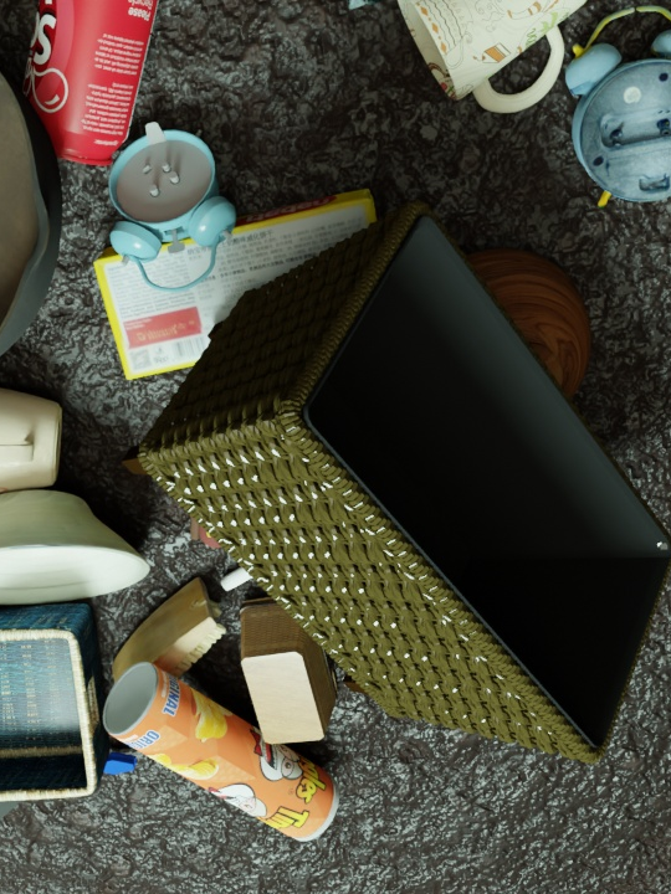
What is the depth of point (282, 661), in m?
0.886
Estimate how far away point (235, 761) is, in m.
0.892
